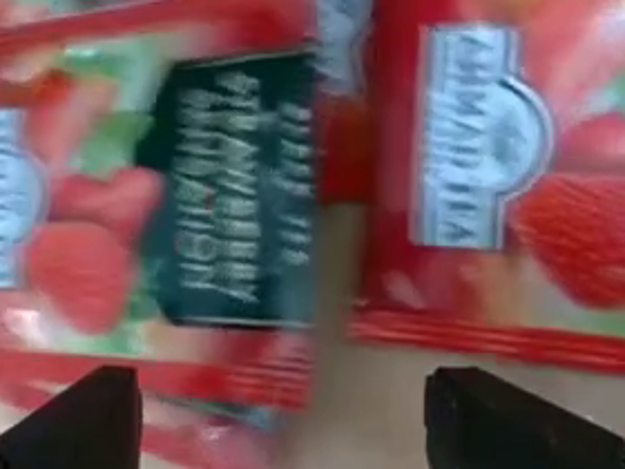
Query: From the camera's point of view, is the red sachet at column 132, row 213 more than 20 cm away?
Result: Nope
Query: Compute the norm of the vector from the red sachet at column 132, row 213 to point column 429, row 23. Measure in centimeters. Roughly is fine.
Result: It's about 6 cm.
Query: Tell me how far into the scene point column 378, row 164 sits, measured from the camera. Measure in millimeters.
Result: About 117 mm.
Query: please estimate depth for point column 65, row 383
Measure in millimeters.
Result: Somewhere near 126 mm.
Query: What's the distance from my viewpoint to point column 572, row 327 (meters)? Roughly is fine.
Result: I'd estimate 0.11 m.
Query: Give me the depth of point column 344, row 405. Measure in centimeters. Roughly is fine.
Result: Roughly 12 cm.
